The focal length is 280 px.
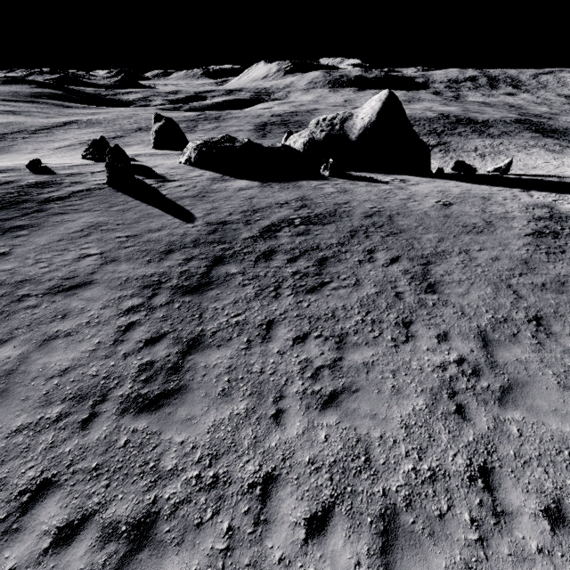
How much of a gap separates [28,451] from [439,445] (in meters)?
8.27

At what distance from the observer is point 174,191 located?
55.1 feet

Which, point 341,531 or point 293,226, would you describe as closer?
point 341,531

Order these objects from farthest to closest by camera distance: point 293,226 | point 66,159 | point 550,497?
point 66,159, point 293,226, point 550,497

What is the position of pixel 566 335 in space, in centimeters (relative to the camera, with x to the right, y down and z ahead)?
(821, 146, 830)

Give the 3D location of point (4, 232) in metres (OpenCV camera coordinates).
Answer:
(-12.22, -2.31, 12.40)

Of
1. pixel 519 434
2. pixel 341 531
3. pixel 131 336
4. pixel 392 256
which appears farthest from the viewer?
pixel 392 256

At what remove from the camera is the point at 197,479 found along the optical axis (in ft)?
17.5

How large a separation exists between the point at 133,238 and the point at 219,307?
6184mm

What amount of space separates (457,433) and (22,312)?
12224 mm

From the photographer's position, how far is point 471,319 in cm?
880

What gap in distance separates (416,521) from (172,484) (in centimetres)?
434

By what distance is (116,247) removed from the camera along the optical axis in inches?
462

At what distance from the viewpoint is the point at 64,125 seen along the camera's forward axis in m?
61.4

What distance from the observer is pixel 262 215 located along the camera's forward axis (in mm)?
14477

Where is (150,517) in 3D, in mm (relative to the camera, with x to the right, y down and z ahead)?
(-2287, 3974, 4863)

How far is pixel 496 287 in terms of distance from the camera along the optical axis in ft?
33.1

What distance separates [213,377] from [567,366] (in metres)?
9.16

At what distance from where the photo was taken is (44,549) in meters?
4.54

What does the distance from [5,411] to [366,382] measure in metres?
8.25

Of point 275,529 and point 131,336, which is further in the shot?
point 131,336

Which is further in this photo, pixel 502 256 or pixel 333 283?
pixel 502 256

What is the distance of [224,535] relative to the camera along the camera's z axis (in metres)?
4.68
